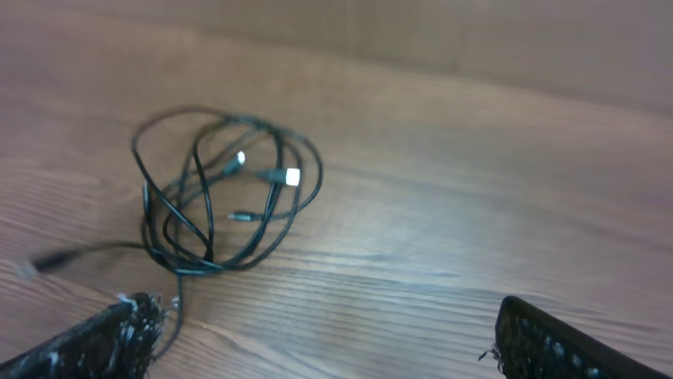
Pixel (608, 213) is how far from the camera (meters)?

0.373 meters

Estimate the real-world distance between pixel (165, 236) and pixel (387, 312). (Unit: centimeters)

26.6 centimeters

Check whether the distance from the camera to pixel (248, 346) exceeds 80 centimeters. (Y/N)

N

